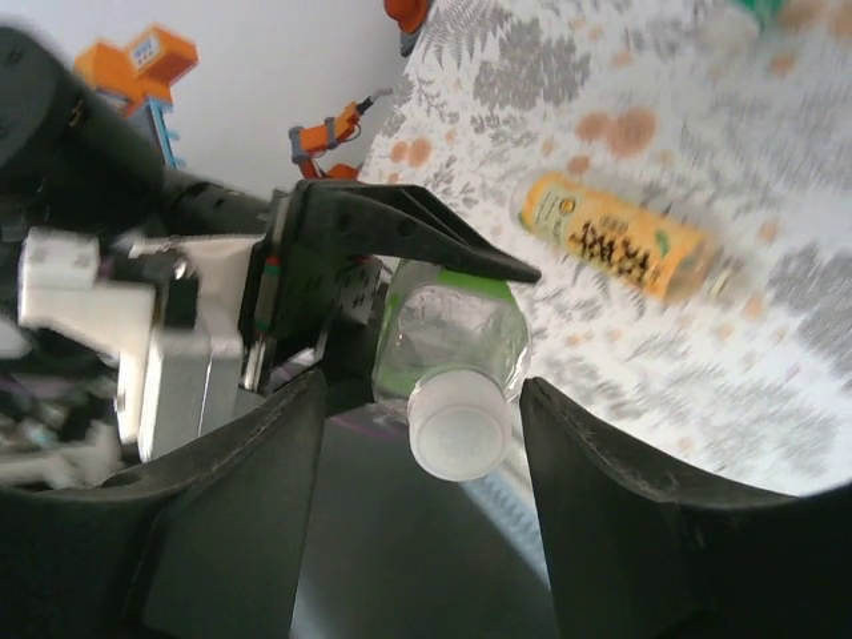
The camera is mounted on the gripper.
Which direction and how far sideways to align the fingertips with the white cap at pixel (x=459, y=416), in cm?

1.1 to the right

